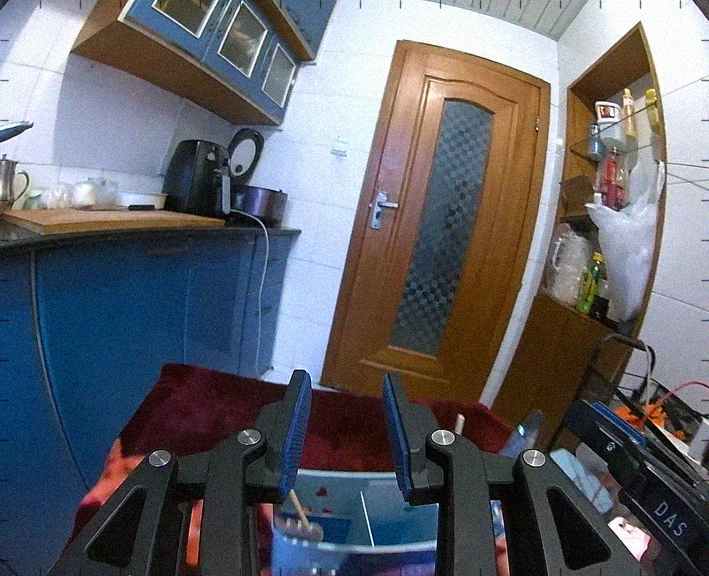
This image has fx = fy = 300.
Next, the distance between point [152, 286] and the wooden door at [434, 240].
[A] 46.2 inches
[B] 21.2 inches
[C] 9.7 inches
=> [A]
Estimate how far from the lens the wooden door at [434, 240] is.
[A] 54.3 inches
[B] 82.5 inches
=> [A]
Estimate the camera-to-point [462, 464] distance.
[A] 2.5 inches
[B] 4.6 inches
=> [A]
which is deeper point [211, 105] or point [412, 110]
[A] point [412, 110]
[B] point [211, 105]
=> [A]
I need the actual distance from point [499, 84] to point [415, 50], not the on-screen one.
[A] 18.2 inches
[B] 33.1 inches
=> [A]
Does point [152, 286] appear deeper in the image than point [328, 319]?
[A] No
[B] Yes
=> [A]
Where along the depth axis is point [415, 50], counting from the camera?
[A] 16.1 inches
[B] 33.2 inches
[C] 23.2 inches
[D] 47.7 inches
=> [D]
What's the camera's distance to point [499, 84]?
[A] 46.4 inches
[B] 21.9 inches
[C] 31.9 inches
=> [A]
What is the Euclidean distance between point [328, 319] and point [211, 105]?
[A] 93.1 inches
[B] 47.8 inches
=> [B]
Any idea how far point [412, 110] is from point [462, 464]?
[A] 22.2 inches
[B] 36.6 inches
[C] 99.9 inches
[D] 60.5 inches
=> [D]
